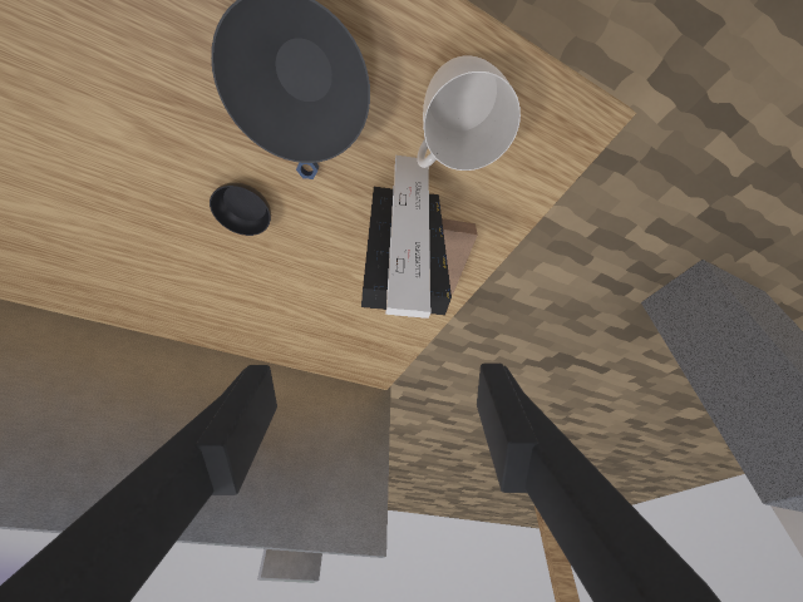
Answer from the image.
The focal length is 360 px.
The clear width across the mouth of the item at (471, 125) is 9.7 centimetres.
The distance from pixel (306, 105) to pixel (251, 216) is 19.5 centimetres.
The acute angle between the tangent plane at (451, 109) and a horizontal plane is 0°.
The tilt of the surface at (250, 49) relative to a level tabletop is 49°.
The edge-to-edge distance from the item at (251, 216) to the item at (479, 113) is 22.6 centimetres.
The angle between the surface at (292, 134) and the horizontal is 52°.
